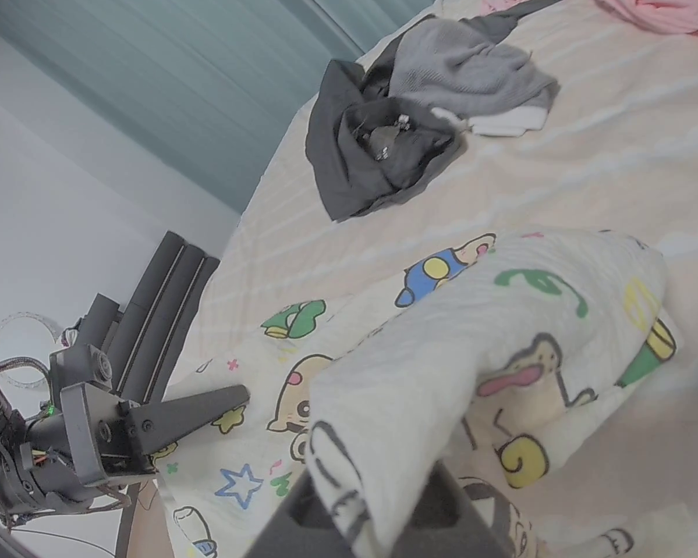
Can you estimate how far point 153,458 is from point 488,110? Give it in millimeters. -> Somewhere around 405 millimeters.
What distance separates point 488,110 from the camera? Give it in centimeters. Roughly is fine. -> Estimated at 27 centimeters.
